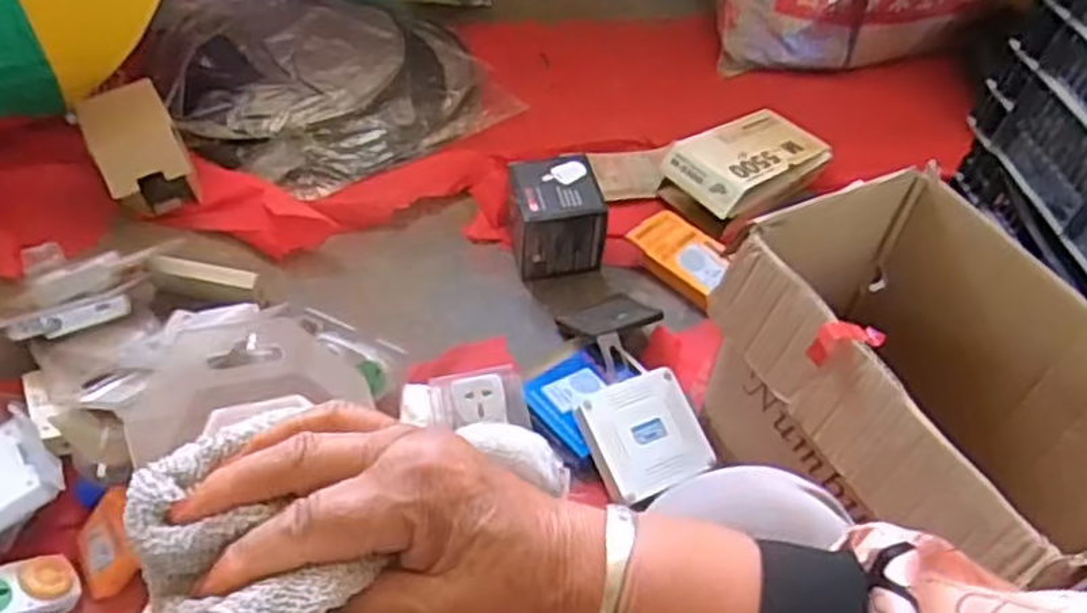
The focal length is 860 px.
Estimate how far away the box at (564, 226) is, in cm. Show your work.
Edge pixels: (558, 156), (558, 277)
Actual size ≈ 16.3 cm
Size in pixels = 277 - 156 = 121 px
Distance = focal length × actual size / size in pixels = 860 × 16.3 / 121 = 115.9 cm
